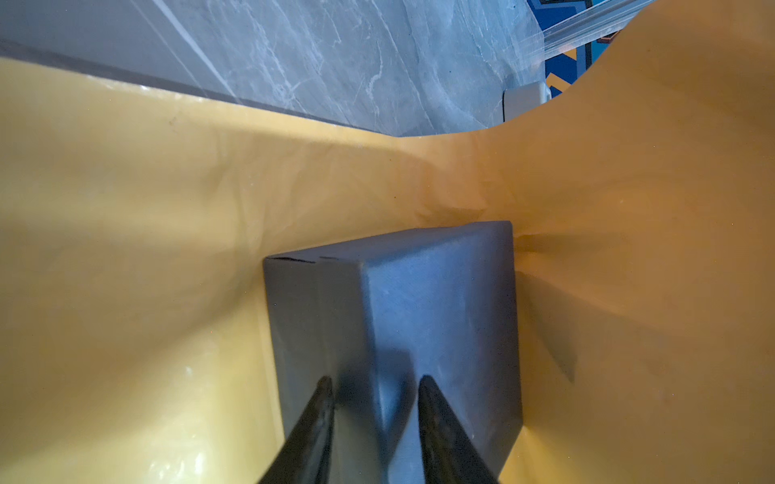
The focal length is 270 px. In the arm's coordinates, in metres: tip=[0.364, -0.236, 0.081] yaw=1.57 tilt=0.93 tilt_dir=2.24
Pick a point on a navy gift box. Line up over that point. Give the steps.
Navy gift box: pixel (440, 301)
Spot straight below the gripper: (375, 394)
Error right in the picture ≈ 0.025 m
Error up in the picture ≈ 0.028 m
Picture right, in the arm's axes = (cos(yaw), sin(yaw)) = (cos(1.57), sin(1.57)) = (0.001, 1.000)
Picture up, in the arm's axes = (-sin(yaw), cos(yaw)) = (-1.000, 0.001)
Move = error right * picture right + error up * picture up = 0.025 * (0.001, 1.000) + 0.028 * (-1.000, 0.001) = (-0.028, 0.025) m
Target = tip + move = (0.364, -0.236) + (-0.028, 0.025) = (0.336, -0.211) m
Length of the move = sqrt((-0.028)^2 + 0.025^2) = 0.038 m
Lined up before the move (within 0.02 m)? 0.038 >= 0.02, so no
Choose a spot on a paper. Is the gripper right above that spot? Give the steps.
Paper: pixel (126, 251)
Spot straight below the gripper: (375, 394)
Error right in the picture ≈ -0.060 m
Error up in the picture ≈ 0.047 m
Picture right, in the arm's axes = (cos(yaw), sin(yaw)) = (cos(1.57), sin(1.57)) = (0.001, 1.000)
Picture up, in the arm's axes = (-sin(yaw), cos(yaw)) = (-1.000, 0.001)
Move = error right * picture right + error up * picture up = -0.060 * (0.001, 1.000) + 0.047 * (-1.000, 0.001) = (-0.047, -0.060) m
Target = tip + move = (0.364, -0.236) + (-0.047, -0.060) = (0.317, -0.296) m
Length of the move = sqrt((-0.047)^2 + (-0.060)^2) = 0.076 m
Lined up (within 0.02 m)? 0.076 >= 0.02, so no
